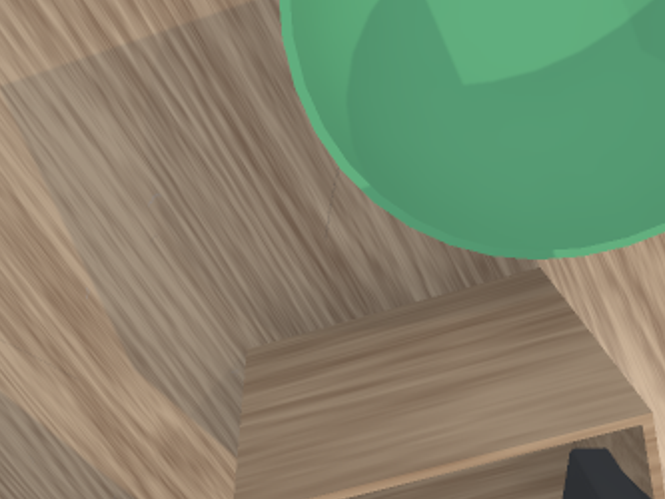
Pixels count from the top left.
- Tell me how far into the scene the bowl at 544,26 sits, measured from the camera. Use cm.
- 23.2 cm
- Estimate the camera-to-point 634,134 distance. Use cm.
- 23.8 cm
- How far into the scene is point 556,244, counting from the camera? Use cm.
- 22.7 cm
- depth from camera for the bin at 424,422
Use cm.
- 21.5 cm
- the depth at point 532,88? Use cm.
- 24.0 cm
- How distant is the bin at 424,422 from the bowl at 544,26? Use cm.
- 13.3 cm
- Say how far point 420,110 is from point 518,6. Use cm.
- 4.5 cm
